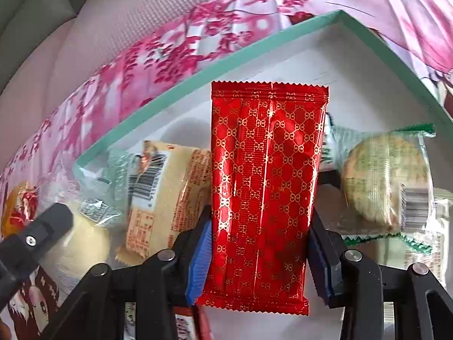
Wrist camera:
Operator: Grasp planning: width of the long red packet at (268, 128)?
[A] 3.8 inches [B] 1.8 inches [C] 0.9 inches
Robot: B
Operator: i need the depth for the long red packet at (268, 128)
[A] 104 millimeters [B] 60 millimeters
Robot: A
